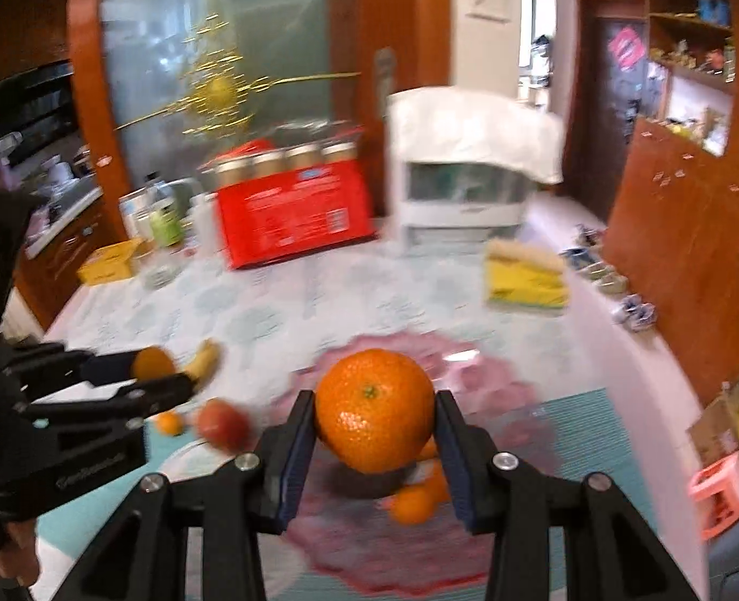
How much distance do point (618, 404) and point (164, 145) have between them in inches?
40.32

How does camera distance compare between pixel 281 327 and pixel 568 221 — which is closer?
pixel 281 327

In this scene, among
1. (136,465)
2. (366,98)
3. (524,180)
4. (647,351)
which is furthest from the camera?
(647,351)

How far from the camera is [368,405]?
0.103 meters

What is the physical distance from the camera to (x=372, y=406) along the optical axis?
0.103m

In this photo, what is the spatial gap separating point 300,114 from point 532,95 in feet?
9.492

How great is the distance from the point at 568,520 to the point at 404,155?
475 mm

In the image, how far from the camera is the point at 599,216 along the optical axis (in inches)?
93.64

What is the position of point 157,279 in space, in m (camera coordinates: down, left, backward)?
(-0.046, 0.431, -0.568)

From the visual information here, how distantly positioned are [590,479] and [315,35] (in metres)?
0.779

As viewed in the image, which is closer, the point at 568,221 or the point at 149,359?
the point at 149,359

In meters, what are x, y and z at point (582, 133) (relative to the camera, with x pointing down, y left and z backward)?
(-1.606, -2.000, -2.340)

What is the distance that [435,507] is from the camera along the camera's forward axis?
0.251 meters

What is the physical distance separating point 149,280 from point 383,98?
60.8 cm

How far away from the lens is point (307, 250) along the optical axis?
0.639m

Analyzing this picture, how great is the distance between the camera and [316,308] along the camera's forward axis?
0.509m

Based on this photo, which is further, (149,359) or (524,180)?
(524,180)

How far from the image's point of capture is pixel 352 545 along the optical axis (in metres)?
0.220

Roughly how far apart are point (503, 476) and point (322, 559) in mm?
207

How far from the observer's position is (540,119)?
1.455 feet

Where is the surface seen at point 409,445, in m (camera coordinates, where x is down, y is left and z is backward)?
(0.049, -0.013, -0.103)

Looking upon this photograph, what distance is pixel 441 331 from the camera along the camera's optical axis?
464 millimetres

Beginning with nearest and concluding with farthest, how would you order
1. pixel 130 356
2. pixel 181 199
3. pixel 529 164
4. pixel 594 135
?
pixel 130 356, pixel 529 164, pixel 181 199, pixel 594 135
